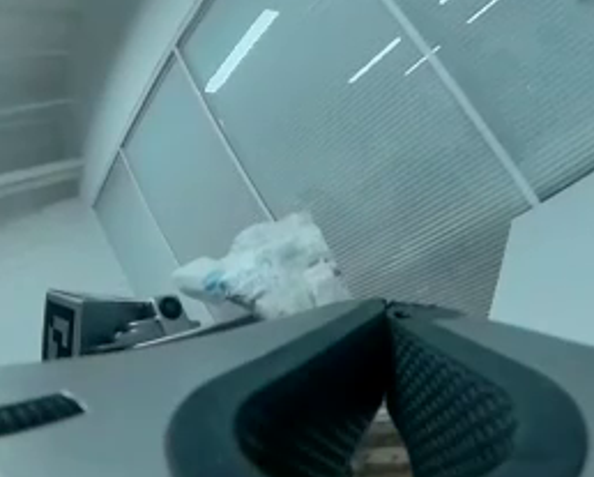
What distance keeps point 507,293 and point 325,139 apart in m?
0.942

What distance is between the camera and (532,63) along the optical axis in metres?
0.810

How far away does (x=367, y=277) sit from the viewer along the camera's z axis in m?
1.580

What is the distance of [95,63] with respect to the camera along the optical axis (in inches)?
95.94

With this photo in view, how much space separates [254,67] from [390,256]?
1.044 m

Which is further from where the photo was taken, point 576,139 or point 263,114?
point 263,114

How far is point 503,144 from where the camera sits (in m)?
0.983

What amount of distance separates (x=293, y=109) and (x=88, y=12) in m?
2.234

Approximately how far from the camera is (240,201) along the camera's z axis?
1888 mm

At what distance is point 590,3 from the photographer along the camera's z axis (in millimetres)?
618

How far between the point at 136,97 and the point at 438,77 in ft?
6.551

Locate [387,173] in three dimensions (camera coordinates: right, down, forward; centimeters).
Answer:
(34.6, -23.9, 129.2)

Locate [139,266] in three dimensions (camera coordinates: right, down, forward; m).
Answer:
(-1.350, 0.277, 3.083)

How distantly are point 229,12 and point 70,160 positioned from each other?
256.1 centimetres

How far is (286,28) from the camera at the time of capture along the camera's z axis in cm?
129.5

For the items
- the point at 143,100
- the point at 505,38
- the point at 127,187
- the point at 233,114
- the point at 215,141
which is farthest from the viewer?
the point at 127,187

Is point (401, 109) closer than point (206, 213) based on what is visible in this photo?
Yes

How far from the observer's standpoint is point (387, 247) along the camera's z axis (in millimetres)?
1442

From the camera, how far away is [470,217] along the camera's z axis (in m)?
1.166

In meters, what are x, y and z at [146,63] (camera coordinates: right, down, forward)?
(-1.004, -1.028, 1.996)

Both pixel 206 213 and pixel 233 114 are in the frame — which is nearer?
pixel 233 114

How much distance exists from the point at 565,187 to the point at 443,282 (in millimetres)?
611

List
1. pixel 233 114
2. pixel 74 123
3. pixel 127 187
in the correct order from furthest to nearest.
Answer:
pixel 74 123 > pixel 127 187 > pixel 233 114
